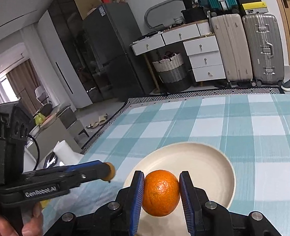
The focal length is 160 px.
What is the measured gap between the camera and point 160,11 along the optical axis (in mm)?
1915

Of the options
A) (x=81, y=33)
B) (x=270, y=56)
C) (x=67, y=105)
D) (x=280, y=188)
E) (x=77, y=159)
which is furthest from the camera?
(x=81, y=33)

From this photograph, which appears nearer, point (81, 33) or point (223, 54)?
point (223, 54)

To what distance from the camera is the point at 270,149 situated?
0.23 metres

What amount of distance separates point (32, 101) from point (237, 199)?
550.3 cm

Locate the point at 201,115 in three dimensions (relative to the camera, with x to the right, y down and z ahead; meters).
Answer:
(0.163, -0.011, 0.429)

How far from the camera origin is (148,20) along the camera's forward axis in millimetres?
2106

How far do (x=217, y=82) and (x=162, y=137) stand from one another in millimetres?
1567

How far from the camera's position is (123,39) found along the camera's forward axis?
6.735 feet

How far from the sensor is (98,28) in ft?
6.80

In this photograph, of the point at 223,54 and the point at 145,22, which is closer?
the point at 223,54

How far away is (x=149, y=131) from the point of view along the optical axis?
1.536 feet

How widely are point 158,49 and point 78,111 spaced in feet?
8.61

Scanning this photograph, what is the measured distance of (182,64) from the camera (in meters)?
1.84

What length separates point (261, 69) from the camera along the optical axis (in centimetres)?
121.1

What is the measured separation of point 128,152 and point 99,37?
234.0 centimetres

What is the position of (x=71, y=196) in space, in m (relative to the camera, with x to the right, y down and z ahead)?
(-0.209, 0.207, 0.352)

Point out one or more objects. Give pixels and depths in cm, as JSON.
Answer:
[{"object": "round orange fruit", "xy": [161, 196], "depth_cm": 10.0}]
